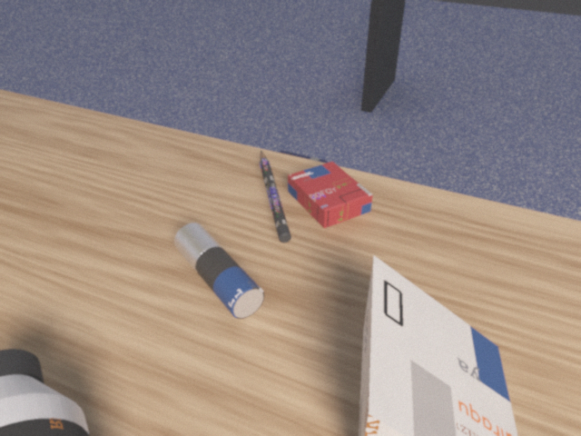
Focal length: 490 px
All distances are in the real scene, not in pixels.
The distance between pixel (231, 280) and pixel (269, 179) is 121 mm.
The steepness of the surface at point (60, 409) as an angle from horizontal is 53°.
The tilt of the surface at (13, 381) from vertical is 51°.
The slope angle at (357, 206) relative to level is 90°.
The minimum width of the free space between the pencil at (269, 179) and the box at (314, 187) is 8 mm.
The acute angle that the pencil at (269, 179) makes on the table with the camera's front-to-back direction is 10°.
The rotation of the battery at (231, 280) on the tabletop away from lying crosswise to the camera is 54°.
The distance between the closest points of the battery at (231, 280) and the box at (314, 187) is 71 mm.
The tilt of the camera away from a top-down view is 52°.
